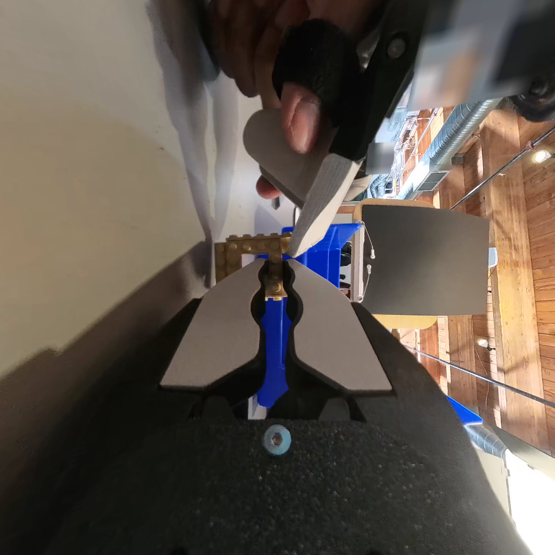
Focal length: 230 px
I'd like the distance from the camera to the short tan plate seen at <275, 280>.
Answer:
About 13.6 cm.
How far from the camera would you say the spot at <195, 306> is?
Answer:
Approximately 9.1 cm.
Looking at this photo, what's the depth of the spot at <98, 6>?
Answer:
Depth: 6.6 cm.
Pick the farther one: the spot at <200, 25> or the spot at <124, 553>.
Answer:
I think the spot at <200, 25>.
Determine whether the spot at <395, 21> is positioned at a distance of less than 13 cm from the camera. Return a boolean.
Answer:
True
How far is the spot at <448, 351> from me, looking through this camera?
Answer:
I'd say 405.9 cm.
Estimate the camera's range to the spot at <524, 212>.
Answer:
301.4 cm or so.
